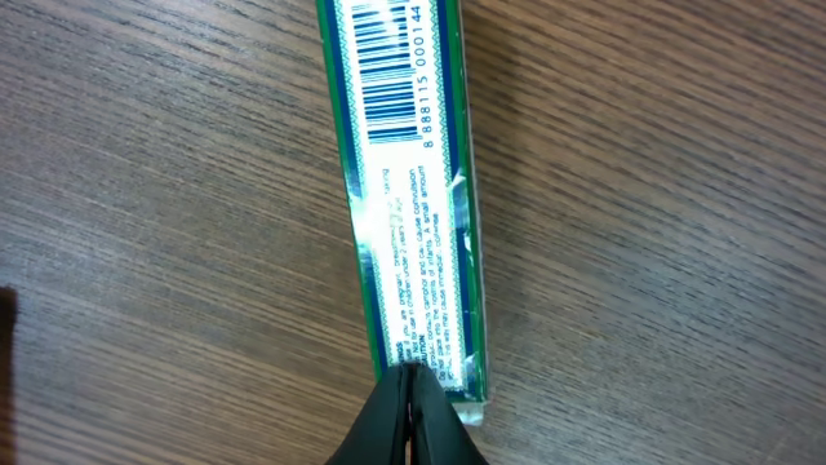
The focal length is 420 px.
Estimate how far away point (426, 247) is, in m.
0.087
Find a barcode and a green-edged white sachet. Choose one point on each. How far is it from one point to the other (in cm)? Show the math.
Barcode: pixel (402, 65), depth: about 7.8 cm
Green-edged white sachet: pixel (412, 246), depth: about 8.7 cm
Gap in the image plane: about 3.4 cm
Depth gap = 8.7 - 7.8 = 0.9 cm
Distance = sqrt(gap in the image plane^2 + depth gap^2) = sqrt(3.4^2 + 0.9^2) = 3.5 cm
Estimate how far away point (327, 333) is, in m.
0.127
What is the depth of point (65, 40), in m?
0.107
